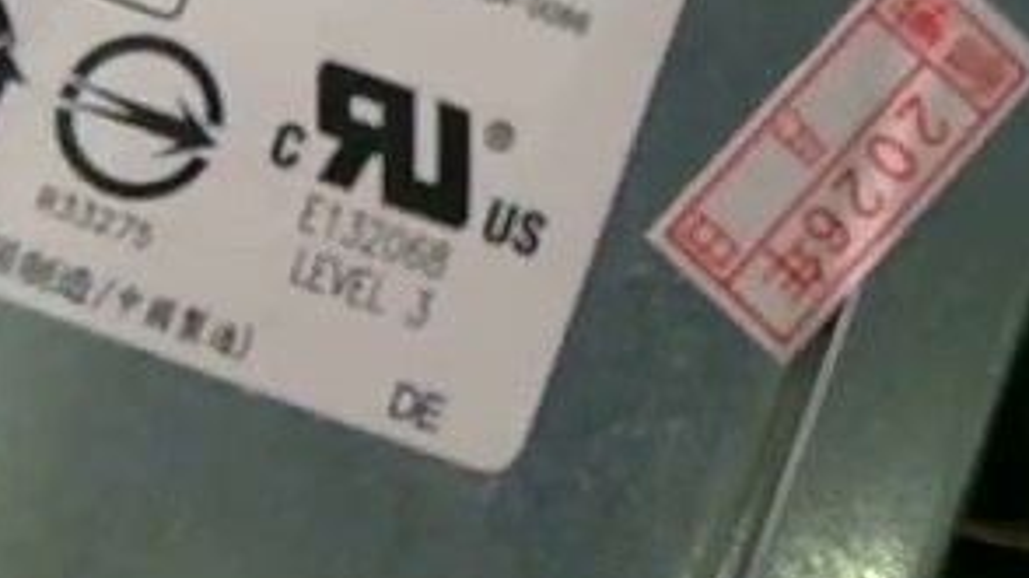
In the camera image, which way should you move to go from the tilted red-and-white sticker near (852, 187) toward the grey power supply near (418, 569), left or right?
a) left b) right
a) left
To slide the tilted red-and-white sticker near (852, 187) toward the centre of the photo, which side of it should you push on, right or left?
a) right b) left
a) right
